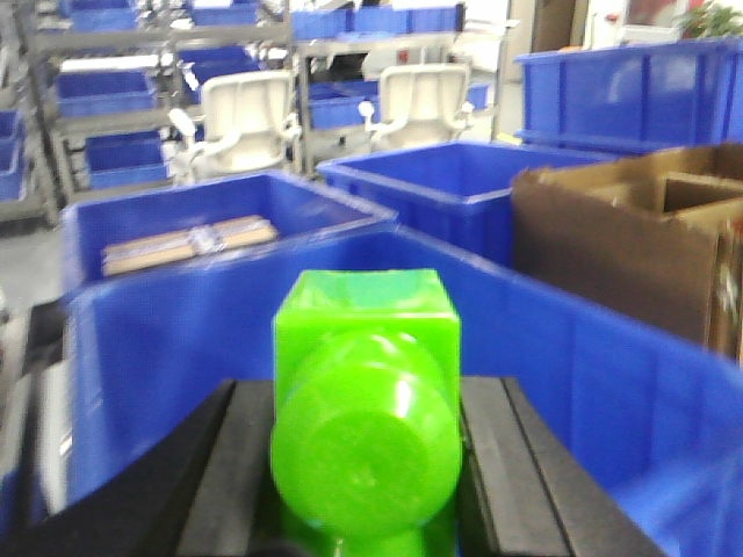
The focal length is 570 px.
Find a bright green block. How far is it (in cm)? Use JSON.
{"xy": [366, 349], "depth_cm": 8.8}
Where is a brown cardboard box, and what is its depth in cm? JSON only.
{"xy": [633, 244], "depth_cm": 51.5}
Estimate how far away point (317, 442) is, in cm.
8.2
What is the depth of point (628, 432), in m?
0.37
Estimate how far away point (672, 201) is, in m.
0.76
